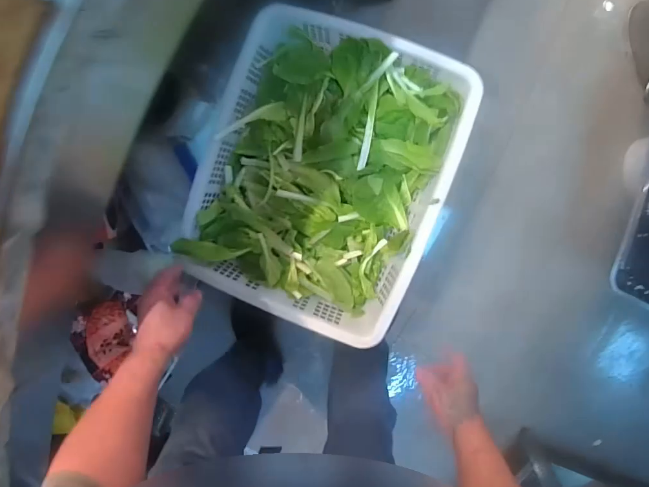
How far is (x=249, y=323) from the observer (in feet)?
3.399

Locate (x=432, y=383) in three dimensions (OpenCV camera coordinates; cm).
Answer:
(14.5, 18.6, 49.6)

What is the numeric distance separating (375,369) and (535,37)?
38.12 inches

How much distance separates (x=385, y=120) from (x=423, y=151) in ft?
0.272

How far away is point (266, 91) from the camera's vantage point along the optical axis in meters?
0.668

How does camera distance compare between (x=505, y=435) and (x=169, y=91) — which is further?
(x=505, y=435)

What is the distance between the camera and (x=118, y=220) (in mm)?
826

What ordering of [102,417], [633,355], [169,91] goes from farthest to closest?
1. [633,355]
2. [169,91]
3. [102,417]

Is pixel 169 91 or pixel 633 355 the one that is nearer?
pixel 169 91

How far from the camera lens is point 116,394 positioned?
351 millimetres

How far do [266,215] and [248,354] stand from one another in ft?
1.382

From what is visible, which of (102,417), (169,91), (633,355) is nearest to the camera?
(102,417)

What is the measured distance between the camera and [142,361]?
39.4 cm

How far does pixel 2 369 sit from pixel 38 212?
0.582 feet

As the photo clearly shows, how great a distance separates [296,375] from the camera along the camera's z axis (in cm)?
112.1

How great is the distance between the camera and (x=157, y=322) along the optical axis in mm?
436

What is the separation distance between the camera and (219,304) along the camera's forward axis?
1.273 metres

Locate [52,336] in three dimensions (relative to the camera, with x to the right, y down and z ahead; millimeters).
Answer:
(-326, 113, 392)

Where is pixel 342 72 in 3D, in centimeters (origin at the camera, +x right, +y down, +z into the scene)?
(3.3, -28.7, 62.7)

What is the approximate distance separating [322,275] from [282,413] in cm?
63.9

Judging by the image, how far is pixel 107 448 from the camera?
0.308 metres

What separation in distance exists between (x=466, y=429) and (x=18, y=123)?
1.775ft

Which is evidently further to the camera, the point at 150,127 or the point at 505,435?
the point at 505,435
